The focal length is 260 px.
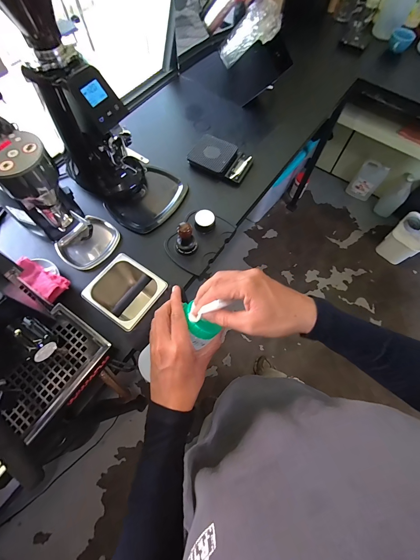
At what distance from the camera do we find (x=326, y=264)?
1.768 m

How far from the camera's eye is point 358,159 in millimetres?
1808

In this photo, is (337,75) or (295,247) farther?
(295,247)

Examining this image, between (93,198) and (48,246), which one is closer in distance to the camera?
(48,246)

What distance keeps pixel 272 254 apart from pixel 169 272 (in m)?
1.218

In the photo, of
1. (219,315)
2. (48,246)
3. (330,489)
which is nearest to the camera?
(330,489)

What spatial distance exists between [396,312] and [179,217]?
63.63 inches

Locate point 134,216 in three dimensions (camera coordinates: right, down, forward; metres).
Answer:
(-0.241, -0.201, 0.821)

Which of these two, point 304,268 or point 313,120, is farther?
point 304,268

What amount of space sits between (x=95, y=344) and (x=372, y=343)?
1.698 feet

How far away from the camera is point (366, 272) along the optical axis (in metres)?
1.761

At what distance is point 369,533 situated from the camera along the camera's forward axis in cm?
15.1

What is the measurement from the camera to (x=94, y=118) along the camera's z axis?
22.98 inches

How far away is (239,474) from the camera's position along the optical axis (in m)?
0.258

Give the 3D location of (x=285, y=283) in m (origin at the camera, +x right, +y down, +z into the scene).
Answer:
(0.503, 0.025, 1.706)

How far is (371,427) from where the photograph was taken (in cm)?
23.1

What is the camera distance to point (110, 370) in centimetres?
61.0

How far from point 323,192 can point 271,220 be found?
482mm

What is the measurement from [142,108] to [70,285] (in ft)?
2.641

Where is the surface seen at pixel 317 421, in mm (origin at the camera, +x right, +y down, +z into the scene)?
(117, 154, 281)

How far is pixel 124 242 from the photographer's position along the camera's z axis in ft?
2.510

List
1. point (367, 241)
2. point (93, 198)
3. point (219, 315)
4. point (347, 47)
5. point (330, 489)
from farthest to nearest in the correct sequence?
point (367, 241) → point (347, 47) → point (93, 198) → point (219, 315) → point (330, 489)

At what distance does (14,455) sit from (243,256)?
1551 millimetres
